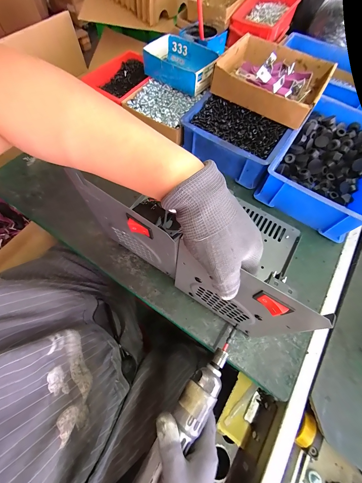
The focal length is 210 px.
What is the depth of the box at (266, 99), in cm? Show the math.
Edges: (220, 56), (319, 99)
Physical size ≈ 24.1 cm
Apparent size = √((319 - 220)² + (99 - 56)²) = 108 px
Depth = focal length × physical size / apparent size = 210 × 24.1 / 108 = 46.9 cm
